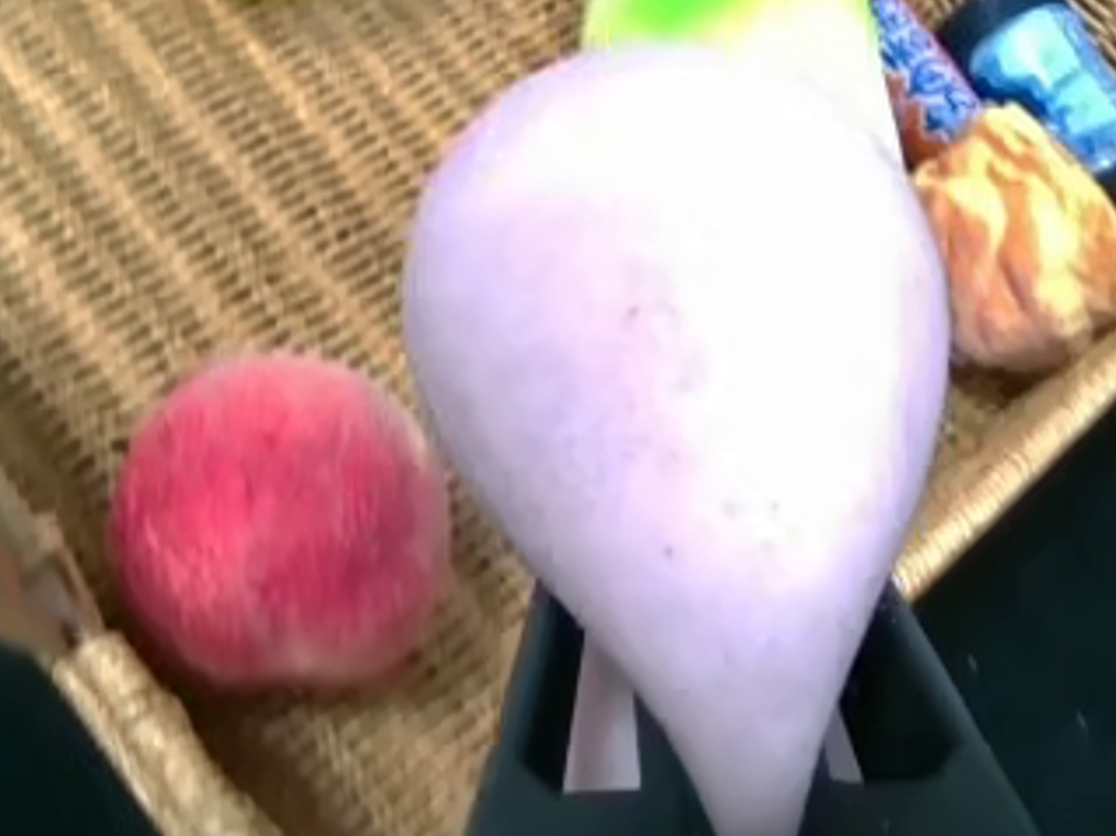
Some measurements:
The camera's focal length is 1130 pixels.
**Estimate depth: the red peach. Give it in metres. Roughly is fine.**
The range from the camera to the red peach is 0.20 metres.

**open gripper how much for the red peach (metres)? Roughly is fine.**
The red peach measures 0.06 metres across.

